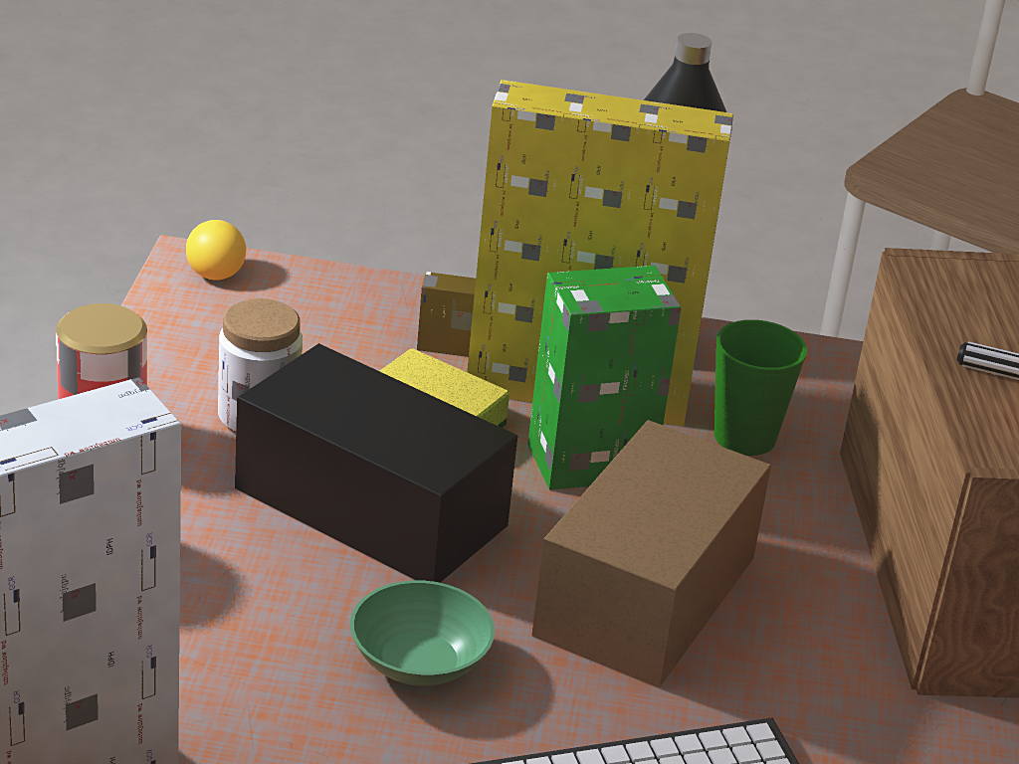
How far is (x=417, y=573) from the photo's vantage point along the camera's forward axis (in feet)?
5.844

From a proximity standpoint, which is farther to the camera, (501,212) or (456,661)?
(501,212)

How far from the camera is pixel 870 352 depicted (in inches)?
74.65

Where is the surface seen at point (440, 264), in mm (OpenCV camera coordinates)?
(-118, -201, 3825)

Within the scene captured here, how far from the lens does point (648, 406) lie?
1.879 m

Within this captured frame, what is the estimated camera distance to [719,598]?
1.787 m

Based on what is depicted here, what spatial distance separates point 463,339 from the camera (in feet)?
6.730

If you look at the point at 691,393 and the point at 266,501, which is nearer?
the point at 266,501

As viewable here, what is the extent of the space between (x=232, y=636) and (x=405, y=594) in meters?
0.136

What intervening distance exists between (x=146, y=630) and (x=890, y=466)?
25.40 inches

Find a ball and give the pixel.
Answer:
(216, 250)

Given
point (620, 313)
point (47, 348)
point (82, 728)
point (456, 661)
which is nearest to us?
point (82, 728)

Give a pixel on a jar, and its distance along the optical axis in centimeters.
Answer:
(254, 349), 187.5 centimeters

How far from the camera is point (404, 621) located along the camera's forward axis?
172.9cm

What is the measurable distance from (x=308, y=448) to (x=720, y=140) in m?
0.420

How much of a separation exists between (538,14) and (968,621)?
3172 millimetres

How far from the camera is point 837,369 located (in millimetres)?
2100

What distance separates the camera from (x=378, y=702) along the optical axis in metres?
1.664

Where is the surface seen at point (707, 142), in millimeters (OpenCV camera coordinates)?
(162, -196, 1843)
